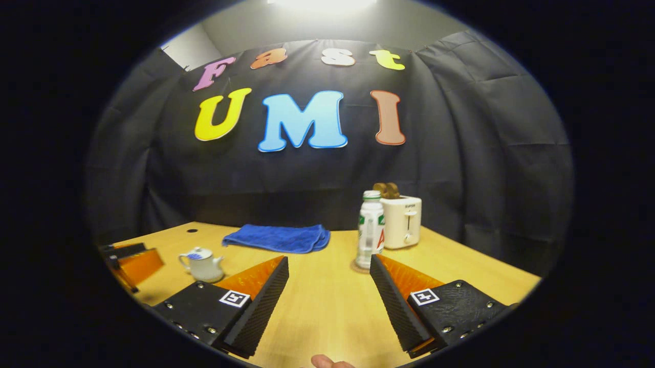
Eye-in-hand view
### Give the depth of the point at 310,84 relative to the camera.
0.616 meters.

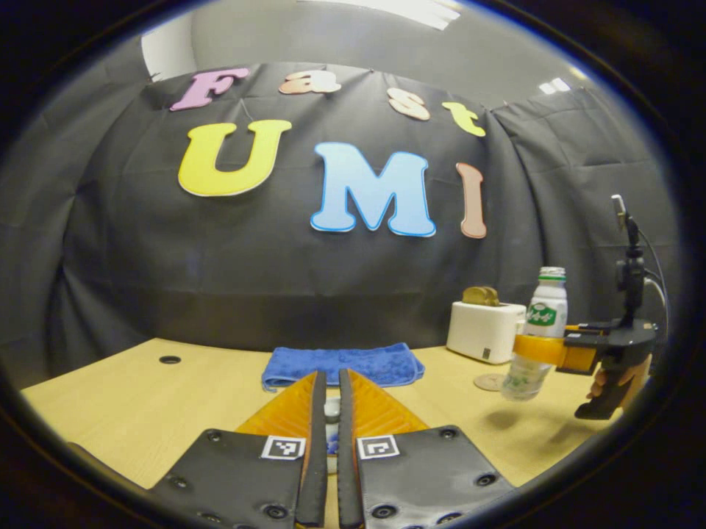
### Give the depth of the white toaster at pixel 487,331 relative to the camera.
0.507 meters.

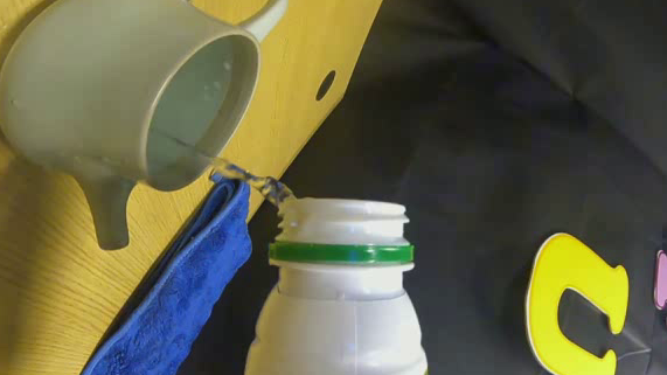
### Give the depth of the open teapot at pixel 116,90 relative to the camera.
0.072 meters.

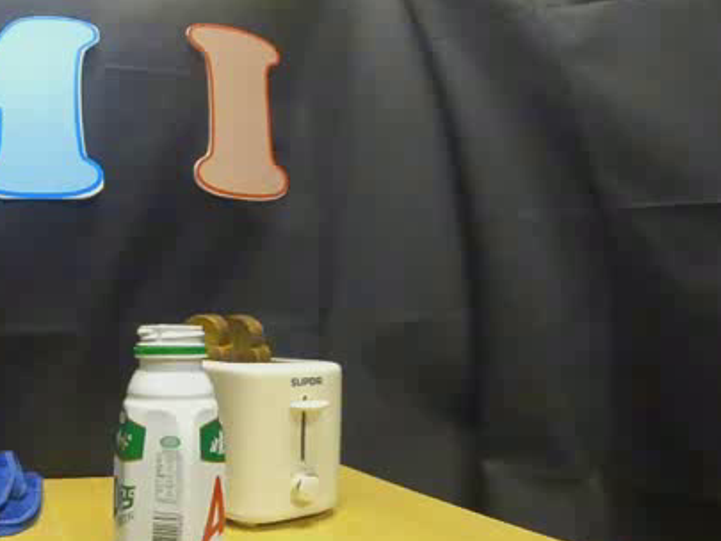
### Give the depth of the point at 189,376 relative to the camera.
0.275 meters.

